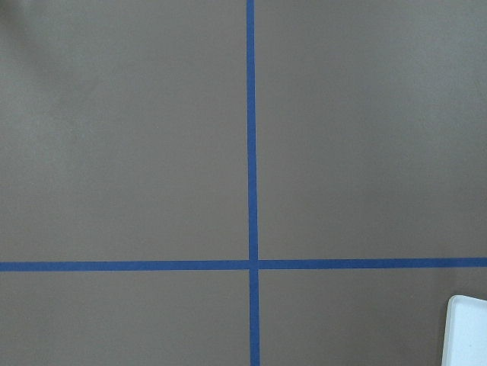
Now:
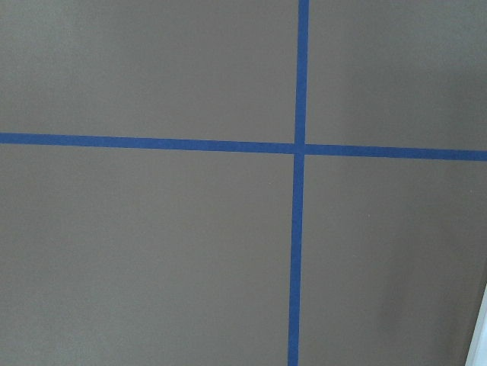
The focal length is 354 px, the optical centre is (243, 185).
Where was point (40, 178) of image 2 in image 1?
[27, 301]
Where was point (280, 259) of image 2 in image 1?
out of view
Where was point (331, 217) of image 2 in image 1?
[285, 327]
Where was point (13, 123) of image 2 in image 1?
[7, 253]
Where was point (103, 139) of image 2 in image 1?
[83, 264]
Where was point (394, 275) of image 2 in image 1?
out of view
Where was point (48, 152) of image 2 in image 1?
[35, 278]
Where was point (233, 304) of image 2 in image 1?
out of view
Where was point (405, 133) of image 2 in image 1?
[345, 246]
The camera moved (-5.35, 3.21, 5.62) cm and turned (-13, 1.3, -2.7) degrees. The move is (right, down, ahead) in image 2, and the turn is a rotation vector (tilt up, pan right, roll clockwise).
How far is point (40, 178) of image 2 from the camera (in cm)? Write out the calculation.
Match in image 1: (27, 301)
Lens distortion: small
With the camera's turn undone = (27, 301) rotated by (13, -1.3, 2.7) degrees = (22, 208)
Disparity in y = 208 − 178 = 30 px
Pixels from centre = 208 − 185 = 23 px
Depth = (focal length × move down − pixels from centre × move ahead) ÷ disparity = (354 × 3.21 − 23 × 5.62) ÷ 30 = (1136.34 − 129.26) ÷ 30 = 1007.08 ÷ 30 = 33.6 cm
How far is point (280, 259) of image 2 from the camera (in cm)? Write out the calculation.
Match in image 1: out of view, so can't triangulate
Depth by eye ≈ 33.7 cm
